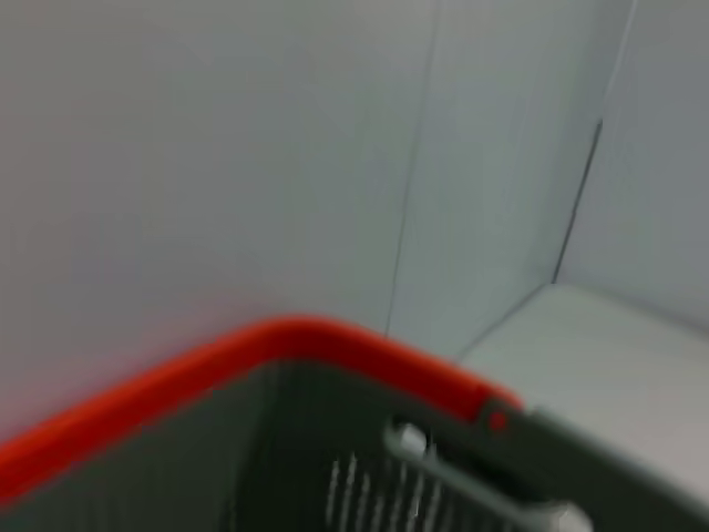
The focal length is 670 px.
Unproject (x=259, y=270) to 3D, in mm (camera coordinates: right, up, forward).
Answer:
(-47, -1, 363)

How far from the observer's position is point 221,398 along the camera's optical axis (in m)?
0.347

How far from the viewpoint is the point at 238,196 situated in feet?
1.074

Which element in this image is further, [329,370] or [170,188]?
[329,370]

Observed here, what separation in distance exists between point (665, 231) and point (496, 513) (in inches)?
20.76

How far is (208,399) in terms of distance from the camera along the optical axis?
0.340 meters

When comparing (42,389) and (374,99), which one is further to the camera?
(374,99)

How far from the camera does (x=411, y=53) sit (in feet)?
1.317

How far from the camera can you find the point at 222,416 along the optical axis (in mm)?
353

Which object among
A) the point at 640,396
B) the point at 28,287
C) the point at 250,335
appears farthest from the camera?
the point at 640,396

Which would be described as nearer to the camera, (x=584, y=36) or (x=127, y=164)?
(x=127, y=164)

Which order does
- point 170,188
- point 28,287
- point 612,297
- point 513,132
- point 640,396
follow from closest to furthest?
point 28,287, point 170,188, point 513,132, point 640,396, point 612,297

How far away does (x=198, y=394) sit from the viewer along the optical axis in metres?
0.333

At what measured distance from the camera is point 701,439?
2.003ft

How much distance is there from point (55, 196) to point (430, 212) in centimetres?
30.2

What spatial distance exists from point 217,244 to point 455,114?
0.223 metres

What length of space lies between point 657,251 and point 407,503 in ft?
1.735

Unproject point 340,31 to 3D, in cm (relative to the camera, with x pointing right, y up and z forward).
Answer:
(-0.3, 12.1, 34.3)

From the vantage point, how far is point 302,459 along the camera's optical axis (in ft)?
1.303

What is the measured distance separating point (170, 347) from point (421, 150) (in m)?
0.220

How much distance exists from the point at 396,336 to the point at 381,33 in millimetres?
248

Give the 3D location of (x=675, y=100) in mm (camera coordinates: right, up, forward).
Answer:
(340, 176, 707)

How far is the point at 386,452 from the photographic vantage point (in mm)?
373
